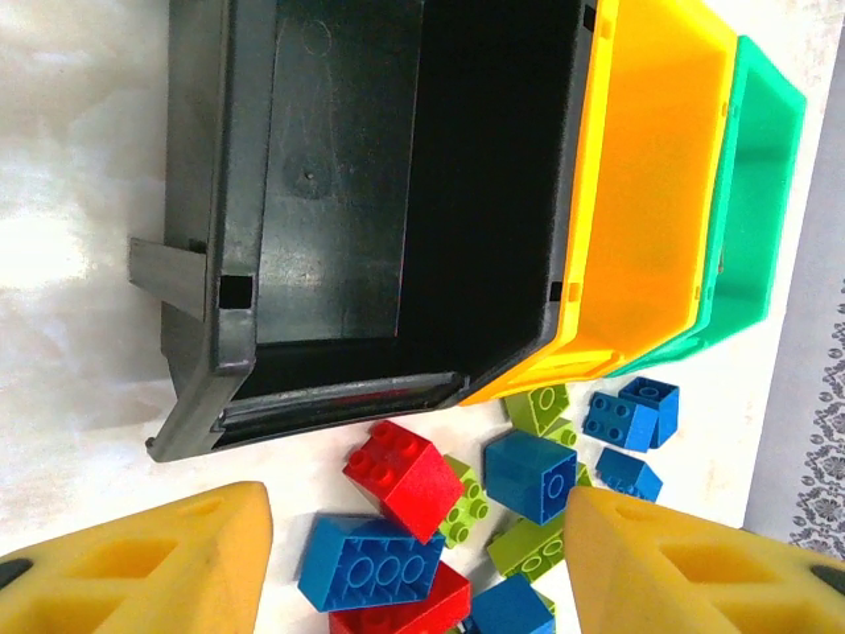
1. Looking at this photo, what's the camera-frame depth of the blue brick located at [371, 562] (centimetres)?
around 22.0 cm
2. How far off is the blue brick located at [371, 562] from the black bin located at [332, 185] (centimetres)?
around 15.7 cm
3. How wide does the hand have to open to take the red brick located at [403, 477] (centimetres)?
around 3.4 cm
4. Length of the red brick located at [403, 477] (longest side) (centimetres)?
around 4.9 cm
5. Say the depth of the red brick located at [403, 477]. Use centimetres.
around 21.5 cm
